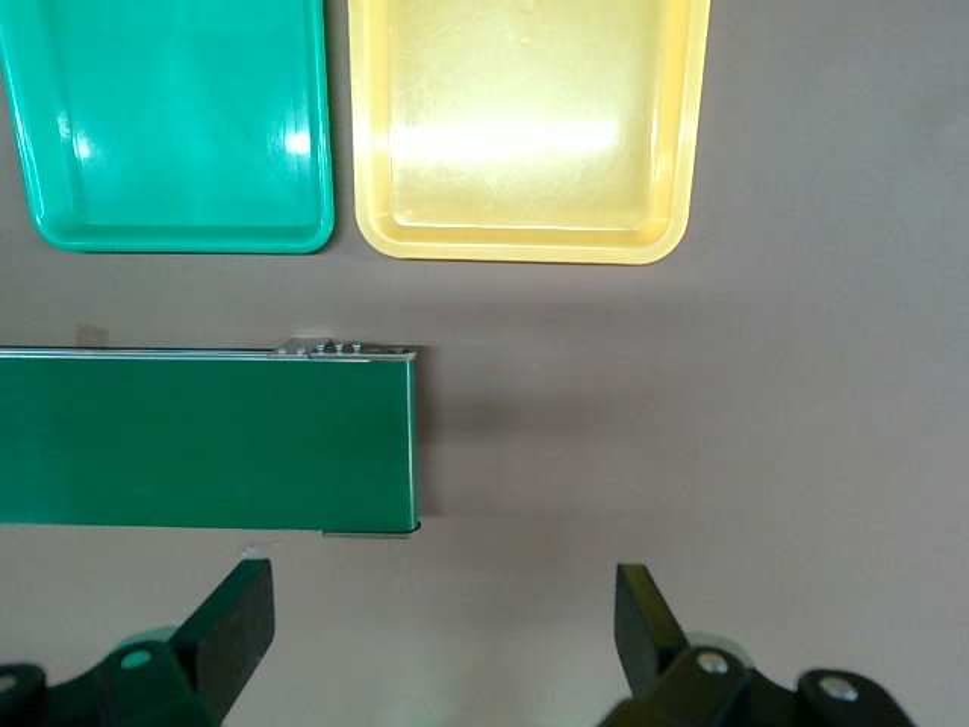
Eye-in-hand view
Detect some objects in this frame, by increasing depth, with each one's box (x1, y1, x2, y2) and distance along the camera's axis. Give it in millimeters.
- yellow plastic tray: [350, 0, 710, 264]; 474 mm
- green plastic tray: [0, 341, 418, 535]; 475 mm
- green plastic tray: [0, 0, 333, 253]; 479 mm

